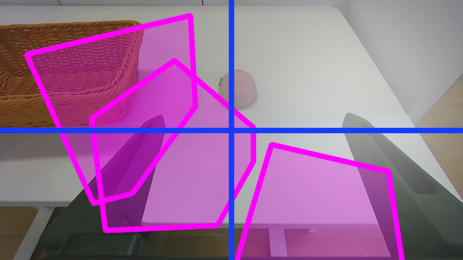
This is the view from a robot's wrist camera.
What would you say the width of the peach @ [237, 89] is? 6.8 cm
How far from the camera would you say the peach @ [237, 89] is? 38.7 cm
